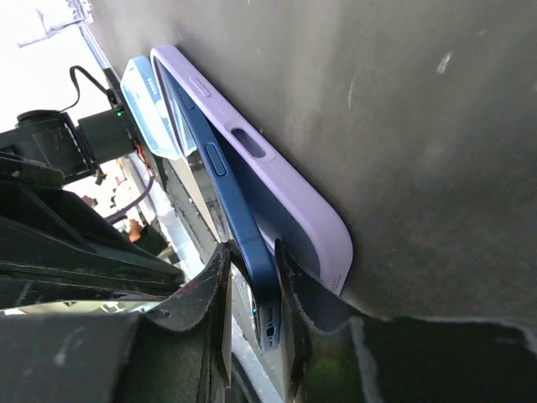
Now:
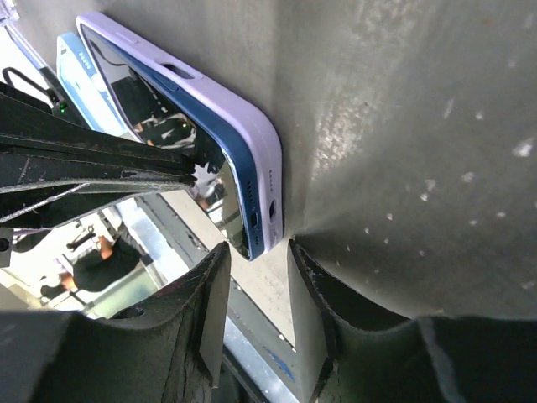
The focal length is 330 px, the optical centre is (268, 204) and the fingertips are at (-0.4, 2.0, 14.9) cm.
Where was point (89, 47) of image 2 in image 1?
[157, 77]
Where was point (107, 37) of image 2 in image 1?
[179, 82]
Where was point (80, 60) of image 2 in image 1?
[148, 85]
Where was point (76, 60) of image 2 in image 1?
[143, 82]
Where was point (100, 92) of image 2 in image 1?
[161, 118]
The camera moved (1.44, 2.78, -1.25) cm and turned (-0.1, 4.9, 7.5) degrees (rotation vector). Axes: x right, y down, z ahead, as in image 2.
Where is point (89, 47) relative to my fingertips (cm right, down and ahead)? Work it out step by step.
Match in image 1: (157, 77)
Lens distortion: small
Without the rotation = (157, 77) rotated by (0.1, -4.9, -7.5) degrees = (108, 90)
Disparity in y = 90 - 47 = 43 px
Pixels from centre = 90 - 204 = -114 px
Depth = (focal length * move down - pixels from centre * move ahead) / disparity = (330 * 2.78 - (-114) * (-1.25)) / 43 = (917.4 - 142.5) / 43 = 774.9 / 43 = 18.0 cm
Right of the camera: about -9.9 cm
Down from the camera: about -8.7 cm
From the fingertips = (right, down, depth) - fingertips = (-9.9, -8.7, 18.0) - (-0.4, 2.0, 14.9) = (-9.5, -10.7, 3.1) cm
Between the fingers? no
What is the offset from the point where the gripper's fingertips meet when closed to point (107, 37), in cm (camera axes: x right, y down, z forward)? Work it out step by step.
Match in image 1: (179, 82)
Lens distortion: small
Without the rotation = (179, 82) rotated by (0.1, -4.9, -7.5) degrees = (132, 93)
Disparity in y = 93 - 37 = 56 px
Pixels from centre = 93 - 204 = -111 px
Depth = (focal length * move down - pixels from centre * move ahead) / disparity = (330 * 2.78 - (-111) * (-1.25)) / 56 = (917.4 - 138.75) / 56 = 778.65 / 56 = 13.9 cm
Right of the camera = (x - centre x) * depth / focal length = (107 - 268) * 13.9 / 330 = -6.8 cm
Down from the camera = (y - centre y) * depth / focal length = (37 - 204) * 13.9 / 330 = -7.0 cm
From the fingertips = (right, down, depth) - fingertips = (-6.8, -7.0, 13.9) - (-0.4, 2.0, 14.9) = (-6.4, -9.0, -1.0) cm
Between the fingers? no
